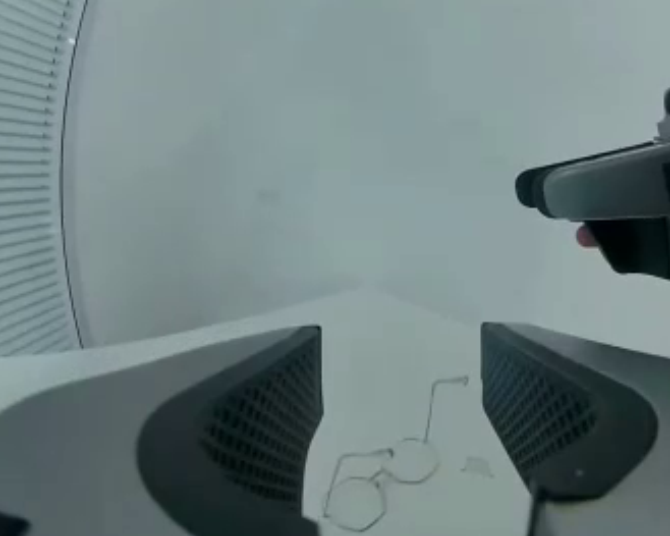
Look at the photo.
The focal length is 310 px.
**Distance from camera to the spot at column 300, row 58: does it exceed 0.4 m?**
yep

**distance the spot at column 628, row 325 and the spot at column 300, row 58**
1.092 m

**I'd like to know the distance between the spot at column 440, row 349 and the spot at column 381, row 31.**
0.713 m

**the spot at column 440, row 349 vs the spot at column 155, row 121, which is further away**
the spot at column 155, row 121

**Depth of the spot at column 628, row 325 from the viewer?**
0.592 m

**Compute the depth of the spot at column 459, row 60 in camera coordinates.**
0.568 m

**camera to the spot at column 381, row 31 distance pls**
0.585 m

